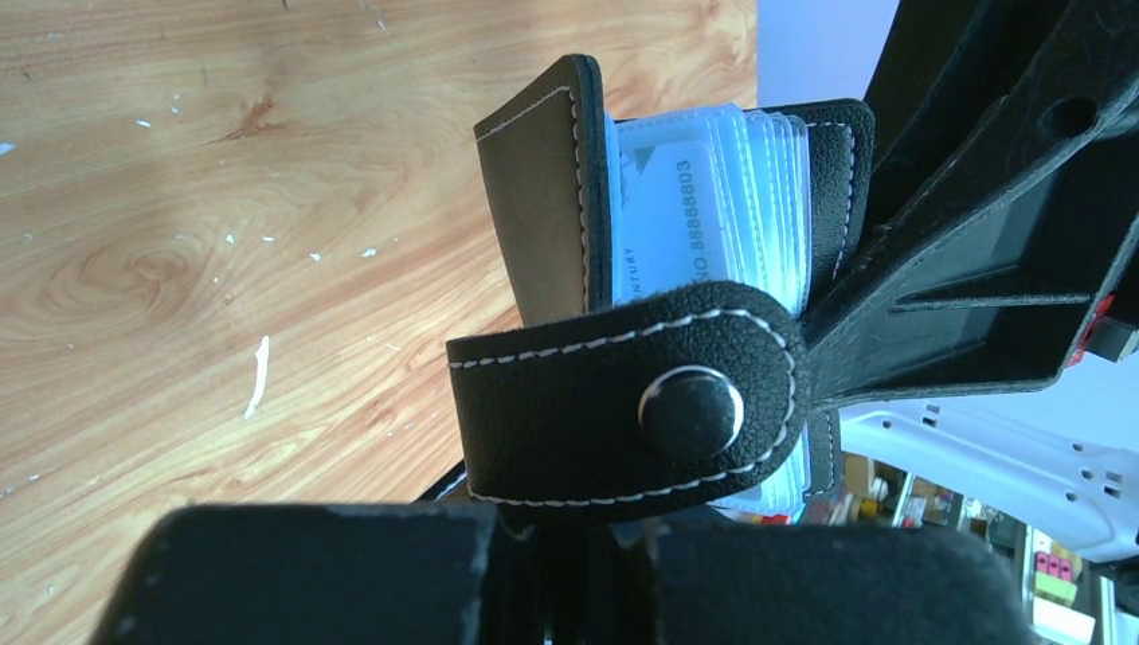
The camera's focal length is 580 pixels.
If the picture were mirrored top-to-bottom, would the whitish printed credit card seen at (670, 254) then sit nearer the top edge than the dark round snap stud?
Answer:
No.
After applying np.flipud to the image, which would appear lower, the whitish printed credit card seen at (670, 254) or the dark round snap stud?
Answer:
The whitish printed credit card.
